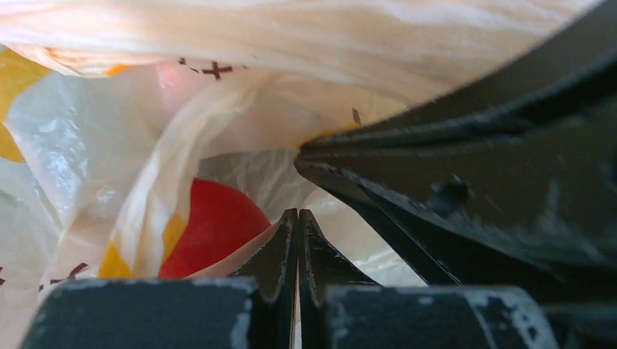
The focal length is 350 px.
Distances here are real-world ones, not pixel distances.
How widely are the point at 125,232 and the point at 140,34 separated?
0.045 metres

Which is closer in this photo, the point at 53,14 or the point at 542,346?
the point at 542,346

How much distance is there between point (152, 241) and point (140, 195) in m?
0.010

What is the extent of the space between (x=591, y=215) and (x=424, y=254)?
2.50 inches

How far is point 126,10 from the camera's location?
0.248 ft

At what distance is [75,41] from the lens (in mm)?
79

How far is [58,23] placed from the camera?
77 mm

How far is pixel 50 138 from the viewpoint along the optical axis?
0.327 feet

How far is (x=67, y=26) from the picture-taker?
77 mm

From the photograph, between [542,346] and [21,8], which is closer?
[542,346]

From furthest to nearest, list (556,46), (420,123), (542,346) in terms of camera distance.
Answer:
(420,123)
(556,46)
(542,346)

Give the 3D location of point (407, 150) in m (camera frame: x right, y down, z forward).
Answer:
(0.025, -0.006, 0.088)

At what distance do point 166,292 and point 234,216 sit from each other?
97 mm

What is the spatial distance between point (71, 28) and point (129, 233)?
48mm

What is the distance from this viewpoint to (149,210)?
0.075 m

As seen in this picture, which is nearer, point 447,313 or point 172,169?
point 447,313

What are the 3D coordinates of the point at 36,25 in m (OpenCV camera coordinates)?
(-0.061, -0.034, 0.077)

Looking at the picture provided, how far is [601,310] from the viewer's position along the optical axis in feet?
0.168

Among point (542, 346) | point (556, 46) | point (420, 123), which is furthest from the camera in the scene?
point (420, 123)

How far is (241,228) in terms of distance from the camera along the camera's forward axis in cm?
12.7

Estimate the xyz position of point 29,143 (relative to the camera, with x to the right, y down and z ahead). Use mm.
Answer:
(-80, -9, 97)

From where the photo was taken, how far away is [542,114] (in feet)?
0.200

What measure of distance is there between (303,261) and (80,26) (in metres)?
0.077
